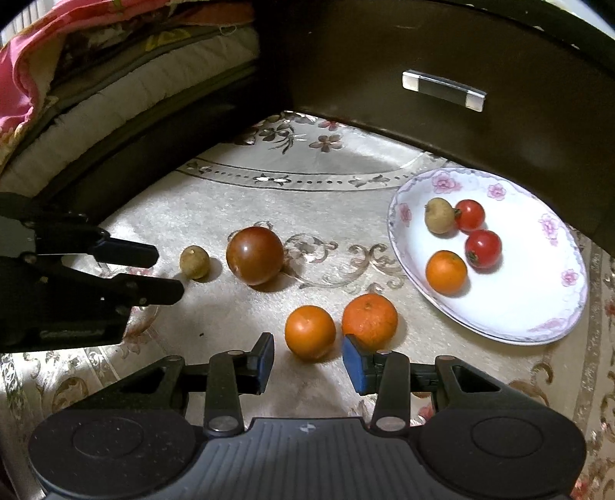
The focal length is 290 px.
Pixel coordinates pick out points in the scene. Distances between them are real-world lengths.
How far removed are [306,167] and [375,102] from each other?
125 mm

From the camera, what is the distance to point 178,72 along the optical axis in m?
0.268

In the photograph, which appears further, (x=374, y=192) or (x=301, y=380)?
(x=374, y=192)

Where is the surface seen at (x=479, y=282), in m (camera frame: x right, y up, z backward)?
(0.130, -0.009, -0.191)

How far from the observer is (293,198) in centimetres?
27.3

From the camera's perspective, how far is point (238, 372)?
0.094m

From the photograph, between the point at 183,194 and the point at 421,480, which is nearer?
the point at 421,480

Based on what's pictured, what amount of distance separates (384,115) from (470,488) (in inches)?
14.36

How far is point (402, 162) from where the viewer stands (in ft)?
0.970

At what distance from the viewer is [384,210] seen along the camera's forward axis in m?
0.255

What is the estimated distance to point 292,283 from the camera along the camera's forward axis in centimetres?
21.3

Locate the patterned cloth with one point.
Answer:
(215, 200)

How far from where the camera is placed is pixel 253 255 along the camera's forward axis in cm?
19.0

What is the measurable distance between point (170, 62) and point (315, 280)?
1.059 feet

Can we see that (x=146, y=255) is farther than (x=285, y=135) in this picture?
No

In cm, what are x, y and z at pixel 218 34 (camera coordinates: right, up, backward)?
(-12.4, 32.4, -27.4)

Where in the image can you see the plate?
(569,277)

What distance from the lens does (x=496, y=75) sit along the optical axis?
18.3cm

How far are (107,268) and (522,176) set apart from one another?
0.446 meters
